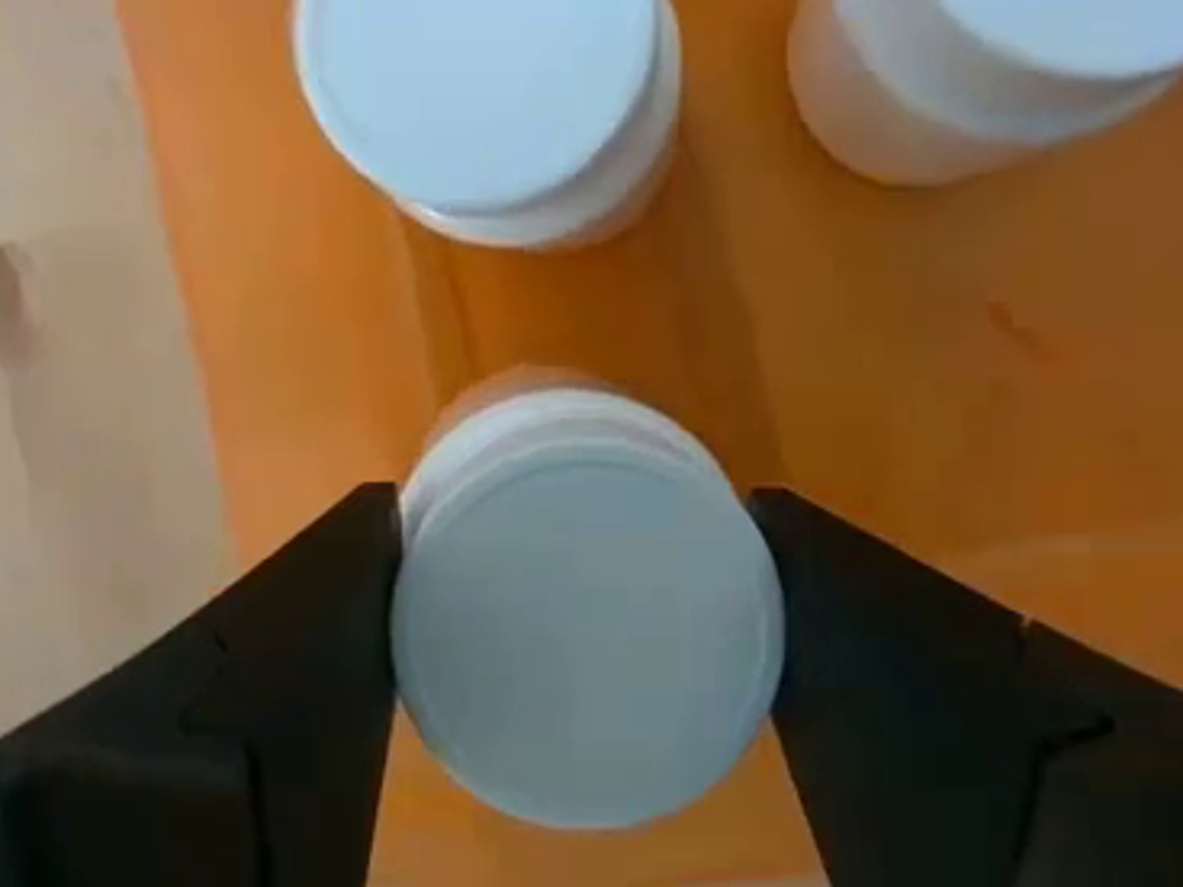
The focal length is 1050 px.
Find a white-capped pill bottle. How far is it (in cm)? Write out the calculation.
Position in the image: (586, 637)
Edge pixels: (586, 384), (586, 827)
Span in the image = 827 − 384 = 443 px
Physical span ≈ 4.3 cm
Depth = focal length × physical span ÷ span in the image = 1050 × 4.3 ÷ 443 = 10.2 cm
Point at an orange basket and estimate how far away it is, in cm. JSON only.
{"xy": [1117, 438], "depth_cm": 16.6}
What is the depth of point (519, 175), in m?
0.10
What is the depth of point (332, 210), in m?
0.18
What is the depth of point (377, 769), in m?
0.09
